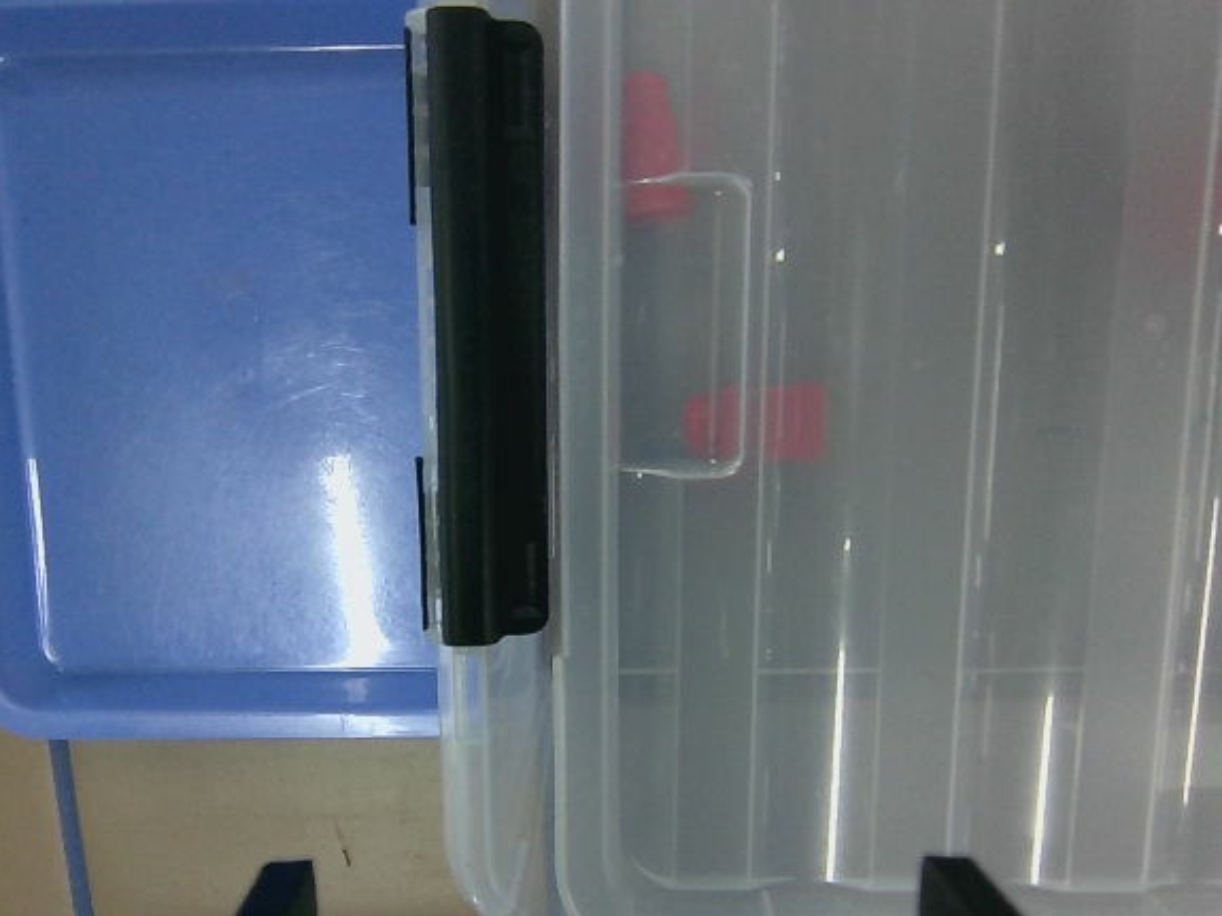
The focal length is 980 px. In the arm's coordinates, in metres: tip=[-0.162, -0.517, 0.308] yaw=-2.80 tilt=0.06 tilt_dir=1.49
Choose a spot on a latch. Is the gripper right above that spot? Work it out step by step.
Latch: pixel (489, 319)
Spot straight below the gripper: (589, 533)
Error right in the picture ~ -0.031 m
Error up in the picture ~ 0.093 m
Picture right, in the arm's axes = (cos(yaw), sin(yaw)) = (cos(-2.80), sin(-2.80)) = (-0.942, -0.335)
Picture up, in the arm's axes = (-sin(yaw), cos(yaw)) = (0.335, -0.942)
Move = error right * picture right + error up * picture up = -0.031 * (-0.942, -0.335) + 0.093 * (0.335, -0.942) = (0.060, -0.077) m
Goal = tip + move = (-0.162, -0.517) + (0.060, -0.077) = (-0.102, -0.594) m
Distance to move = sqrt(0.060**2 + (-0.077)**2) = 0.098 m
Lined up (within 0.02 m)? 0.098 >= 0.02, so no
